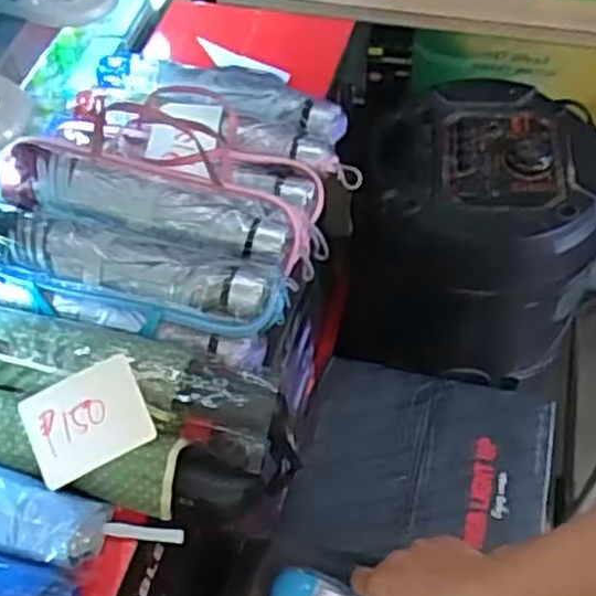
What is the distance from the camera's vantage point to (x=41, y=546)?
51.6 centimetres

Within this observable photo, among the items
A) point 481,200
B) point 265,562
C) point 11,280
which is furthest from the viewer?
point 481,200

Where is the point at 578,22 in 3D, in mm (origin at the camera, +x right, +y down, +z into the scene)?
(309, -303, 924)

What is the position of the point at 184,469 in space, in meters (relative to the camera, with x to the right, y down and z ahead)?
(-0.080, 0.121, 0.560)

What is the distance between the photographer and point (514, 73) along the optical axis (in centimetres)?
121.3

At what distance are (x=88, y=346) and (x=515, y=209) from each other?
0.474 m

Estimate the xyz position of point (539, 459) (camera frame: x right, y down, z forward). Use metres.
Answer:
(0.264, 0.178, 0.892)

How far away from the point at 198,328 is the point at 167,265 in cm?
5.1

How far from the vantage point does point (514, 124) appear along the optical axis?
0.914 meters

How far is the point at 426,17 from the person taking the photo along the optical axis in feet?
3.129

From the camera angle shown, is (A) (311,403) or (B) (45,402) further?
(A) (311,403)

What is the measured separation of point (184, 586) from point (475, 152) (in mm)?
541

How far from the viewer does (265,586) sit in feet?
2.261

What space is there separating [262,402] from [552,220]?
414mm

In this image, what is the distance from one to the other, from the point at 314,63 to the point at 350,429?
432 mm

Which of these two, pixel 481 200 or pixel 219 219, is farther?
pixel 481 200

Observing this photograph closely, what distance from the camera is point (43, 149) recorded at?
65.5 cm

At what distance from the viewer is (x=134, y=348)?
574 millimetres

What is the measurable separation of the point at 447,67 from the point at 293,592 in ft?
2.781

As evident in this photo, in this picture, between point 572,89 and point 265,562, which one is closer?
point 265,562

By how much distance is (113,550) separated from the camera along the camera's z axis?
0.559 meters

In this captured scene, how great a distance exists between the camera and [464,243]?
81.4cm

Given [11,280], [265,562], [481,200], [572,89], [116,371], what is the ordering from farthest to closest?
[572,89]
[481,200]
[265,562]
[11,280]
[116,371]
